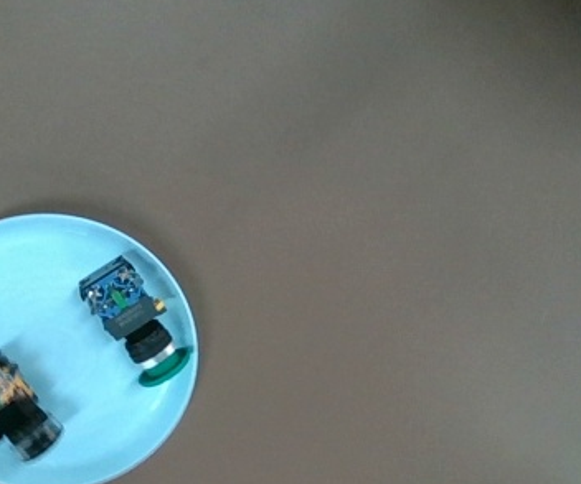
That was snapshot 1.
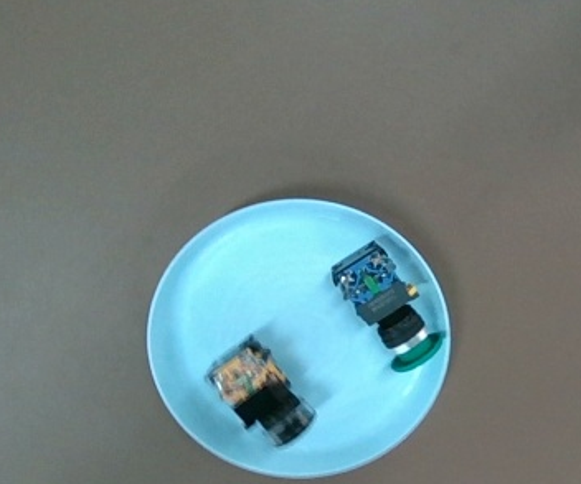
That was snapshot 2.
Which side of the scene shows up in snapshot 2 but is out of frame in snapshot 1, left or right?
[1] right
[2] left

[2]

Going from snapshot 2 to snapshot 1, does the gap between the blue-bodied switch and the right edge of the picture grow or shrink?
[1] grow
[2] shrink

[1]

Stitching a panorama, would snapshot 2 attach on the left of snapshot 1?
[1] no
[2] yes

[2]

